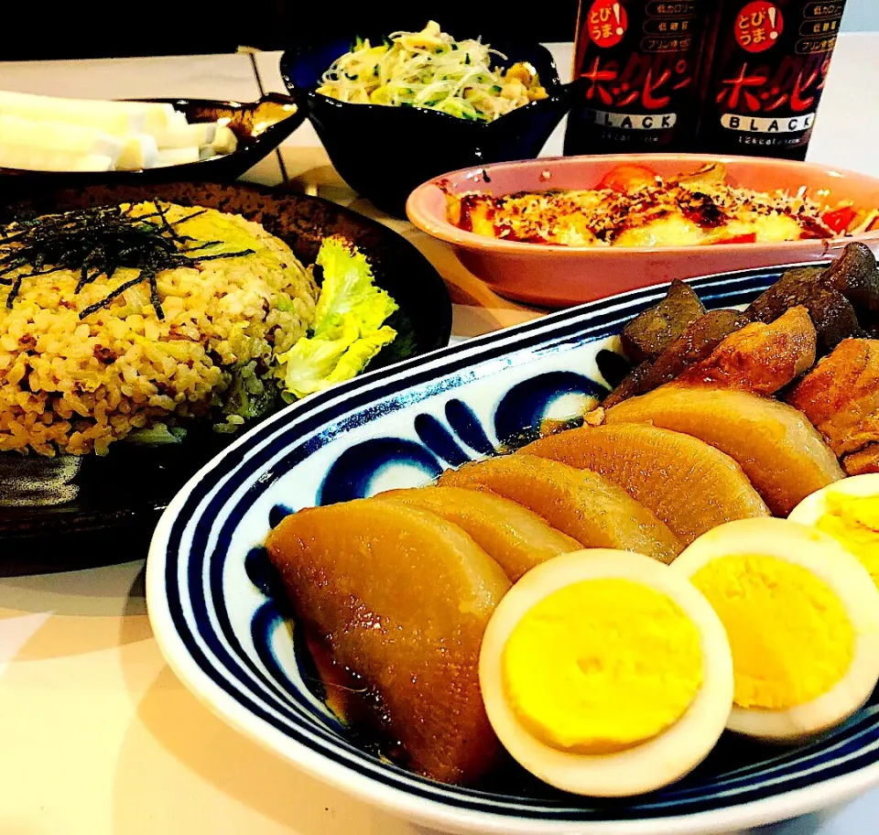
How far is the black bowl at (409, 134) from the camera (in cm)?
48.4
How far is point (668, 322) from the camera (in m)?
0.369
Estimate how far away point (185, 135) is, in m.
0.523
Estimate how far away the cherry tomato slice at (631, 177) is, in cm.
47.9
